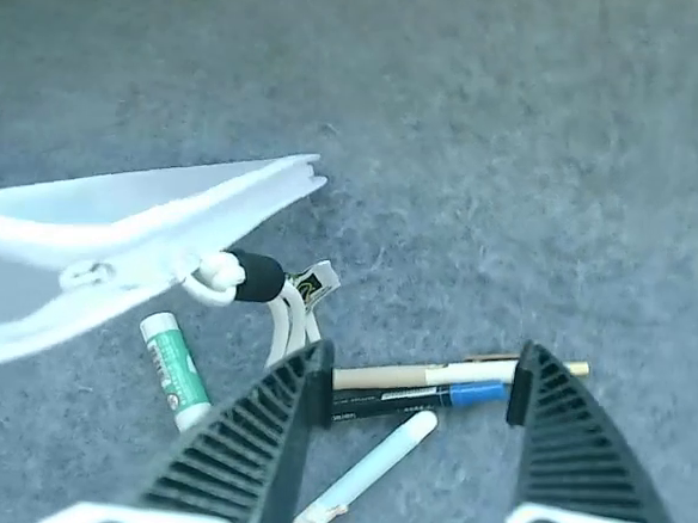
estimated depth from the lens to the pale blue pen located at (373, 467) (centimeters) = 26.4
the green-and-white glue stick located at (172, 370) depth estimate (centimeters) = 30.5
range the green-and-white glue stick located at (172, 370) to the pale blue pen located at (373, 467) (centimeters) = 12.3
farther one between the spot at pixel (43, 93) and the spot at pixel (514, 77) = spot at pixel (43, 93)
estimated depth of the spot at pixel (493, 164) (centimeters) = 29.5
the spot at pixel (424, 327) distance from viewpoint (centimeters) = 28.2
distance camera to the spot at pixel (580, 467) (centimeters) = 8.6
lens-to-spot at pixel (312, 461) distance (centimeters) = 28.1
